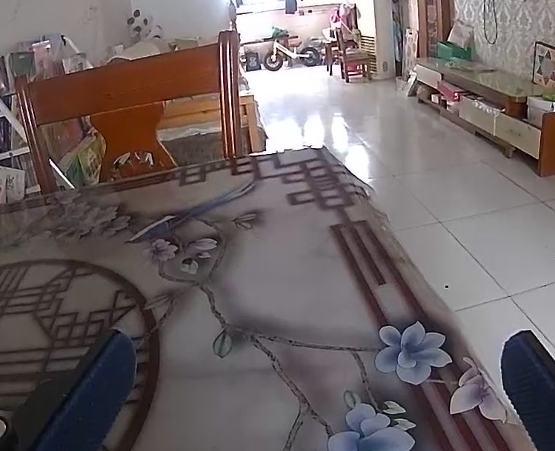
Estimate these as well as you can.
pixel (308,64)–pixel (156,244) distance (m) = 5.07
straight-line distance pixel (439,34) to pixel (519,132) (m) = 1.82
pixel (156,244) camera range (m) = 0.53
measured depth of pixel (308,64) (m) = 5.19
